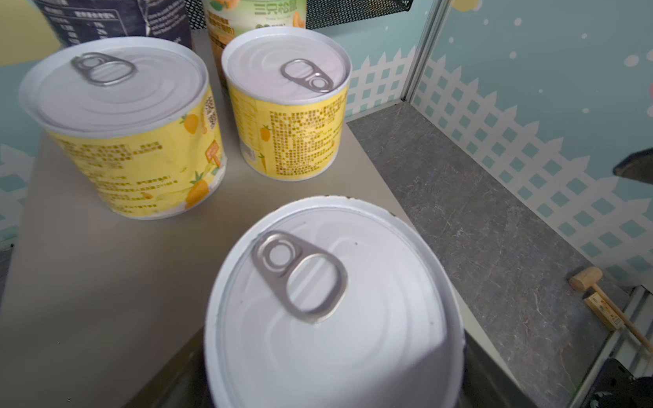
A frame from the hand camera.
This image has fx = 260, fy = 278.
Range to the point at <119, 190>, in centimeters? Roughly 13.4 cm.
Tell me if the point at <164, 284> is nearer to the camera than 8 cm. nope
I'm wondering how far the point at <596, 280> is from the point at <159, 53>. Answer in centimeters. Looks like 81.2 cm.
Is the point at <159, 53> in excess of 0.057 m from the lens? yep
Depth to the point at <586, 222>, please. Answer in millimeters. I'd estimate 613 mm.
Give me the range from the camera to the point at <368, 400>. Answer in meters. Close to 0.069 m.
